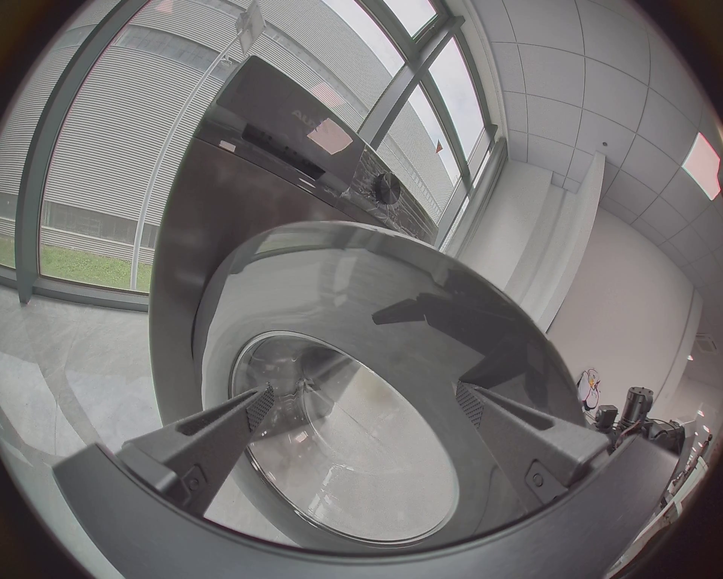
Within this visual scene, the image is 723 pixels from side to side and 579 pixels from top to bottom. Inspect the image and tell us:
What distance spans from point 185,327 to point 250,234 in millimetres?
167

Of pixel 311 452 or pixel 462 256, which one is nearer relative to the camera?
pixel 311 452

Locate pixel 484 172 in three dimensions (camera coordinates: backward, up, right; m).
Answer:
(-2.001, 1.467, 1.561)

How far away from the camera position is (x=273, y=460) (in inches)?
17.78

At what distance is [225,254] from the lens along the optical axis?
0.223 m

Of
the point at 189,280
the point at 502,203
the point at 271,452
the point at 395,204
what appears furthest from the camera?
the point at 502,203

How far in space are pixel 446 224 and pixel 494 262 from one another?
2.767ft

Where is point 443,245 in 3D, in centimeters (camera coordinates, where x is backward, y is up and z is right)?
(-224.8, 52.2, 100.0)

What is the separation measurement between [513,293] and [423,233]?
250.3 cm

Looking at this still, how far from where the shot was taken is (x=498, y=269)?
2.190 metres

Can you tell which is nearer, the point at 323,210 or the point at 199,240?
the point at 199,240

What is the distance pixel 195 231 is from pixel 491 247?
2.834m

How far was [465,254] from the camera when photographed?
7.907ft

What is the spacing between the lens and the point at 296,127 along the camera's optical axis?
18.8cm

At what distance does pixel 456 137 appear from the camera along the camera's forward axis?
4.779 feet

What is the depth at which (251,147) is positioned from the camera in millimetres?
175

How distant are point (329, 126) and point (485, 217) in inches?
109.14

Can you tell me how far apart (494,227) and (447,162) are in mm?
1149

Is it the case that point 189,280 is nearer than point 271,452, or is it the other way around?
point 189,280

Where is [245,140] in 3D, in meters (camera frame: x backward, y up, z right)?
(-0.167, 0.166, -0.130)

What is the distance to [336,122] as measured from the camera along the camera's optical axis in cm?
21.9

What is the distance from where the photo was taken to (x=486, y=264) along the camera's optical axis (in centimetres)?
226.8

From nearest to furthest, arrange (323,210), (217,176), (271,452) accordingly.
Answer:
(217,176) → (323,210) → (271,452)
